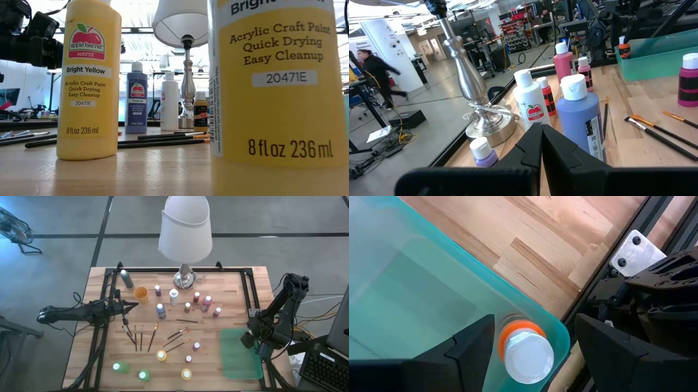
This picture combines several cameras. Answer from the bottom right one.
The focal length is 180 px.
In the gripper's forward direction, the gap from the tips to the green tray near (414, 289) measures 7 cm.
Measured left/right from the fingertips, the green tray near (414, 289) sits 12 cm to the left.
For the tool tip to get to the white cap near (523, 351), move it 1 cm to the left, 1 cm down and 2 cm back.
